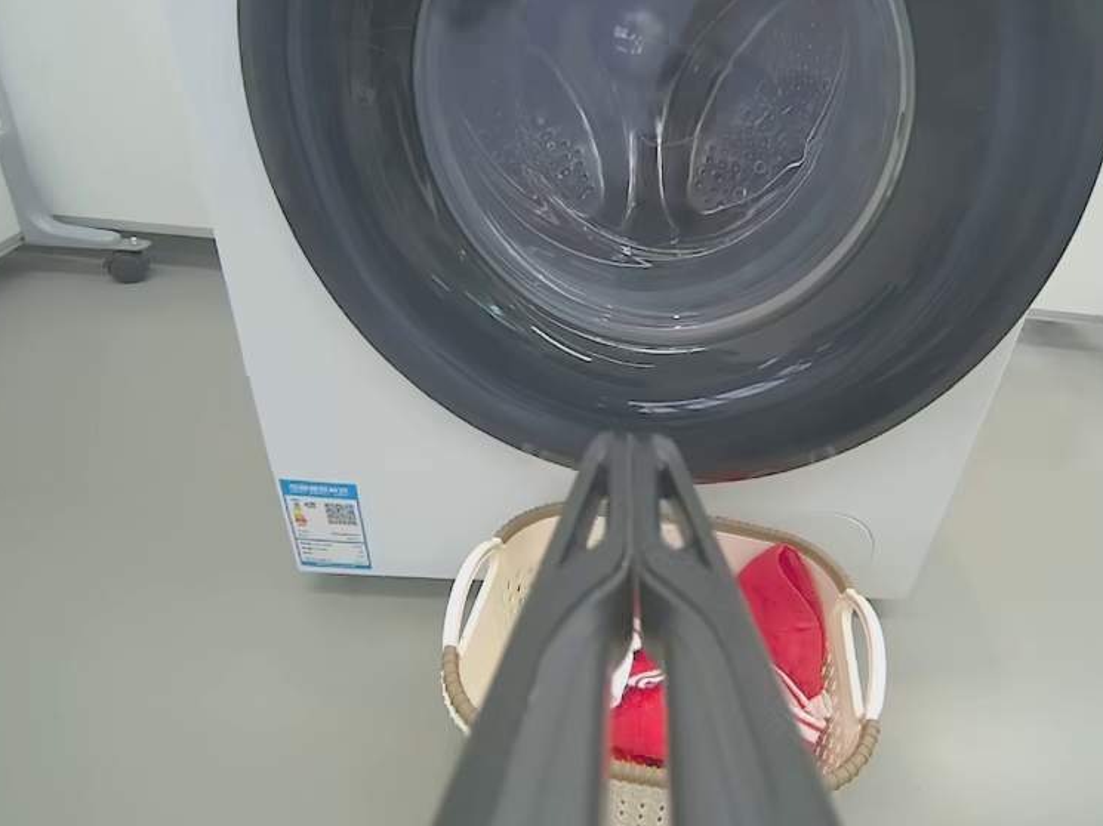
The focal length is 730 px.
| the blue sticker physical width | 6.4 centimetres |
| farthest of the blue sticker and the washing machine | the blue sticker |
| line length the blue sticker located at (x=316, y=501) to the washing machine located at (x=652, y=76) | 42.1 centimetres |
